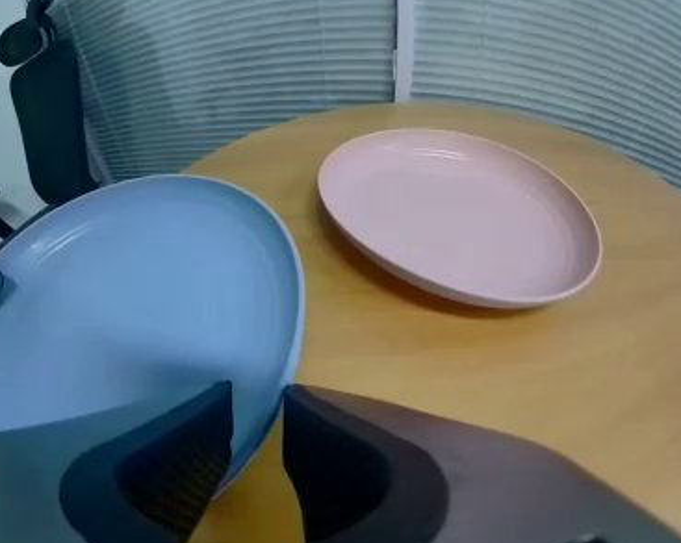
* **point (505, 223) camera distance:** 28.8 cm.
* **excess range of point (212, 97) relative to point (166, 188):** 49.4 cm.
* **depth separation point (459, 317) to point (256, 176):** 12.1 cm.
